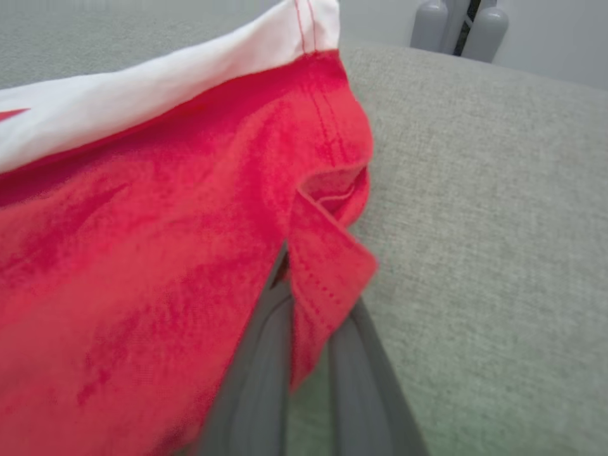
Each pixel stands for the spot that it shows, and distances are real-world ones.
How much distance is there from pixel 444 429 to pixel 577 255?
0.075m

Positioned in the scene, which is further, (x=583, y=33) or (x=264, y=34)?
(x=583, y=33)

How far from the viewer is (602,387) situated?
0.084 metres

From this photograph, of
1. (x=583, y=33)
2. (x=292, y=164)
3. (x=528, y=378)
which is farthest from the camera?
(x=583, y=33)

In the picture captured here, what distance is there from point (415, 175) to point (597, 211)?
0.069 m

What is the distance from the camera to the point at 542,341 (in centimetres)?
9.1

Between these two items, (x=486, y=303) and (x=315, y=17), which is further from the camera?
(x=315, y=17)

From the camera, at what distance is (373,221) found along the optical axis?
0.374 ft

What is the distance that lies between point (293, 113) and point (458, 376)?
0.364 feet

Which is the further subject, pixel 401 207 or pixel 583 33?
pixel 583 33

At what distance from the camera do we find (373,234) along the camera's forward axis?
11.2 centimetres

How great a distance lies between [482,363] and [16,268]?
0.150 metres

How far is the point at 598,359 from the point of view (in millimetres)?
87

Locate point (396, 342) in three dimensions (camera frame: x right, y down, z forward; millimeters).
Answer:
(28, 35, 94)

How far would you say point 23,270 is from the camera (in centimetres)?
10.2

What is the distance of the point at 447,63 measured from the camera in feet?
0.540

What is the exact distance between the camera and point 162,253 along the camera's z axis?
10.2 centimetres

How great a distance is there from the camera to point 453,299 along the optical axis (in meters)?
0.099

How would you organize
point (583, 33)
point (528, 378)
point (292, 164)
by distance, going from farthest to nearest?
point (583, 33)
point (292, 164)
point (528, 378)

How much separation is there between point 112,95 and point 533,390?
0.161 metres

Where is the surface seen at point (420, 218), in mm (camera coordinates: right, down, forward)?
(43, -4, 114)

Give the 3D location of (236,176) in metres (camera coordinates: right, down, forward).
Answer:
(-0.025, -0.019, 0.115)

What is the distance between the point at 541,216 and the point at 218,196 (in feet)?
0.389
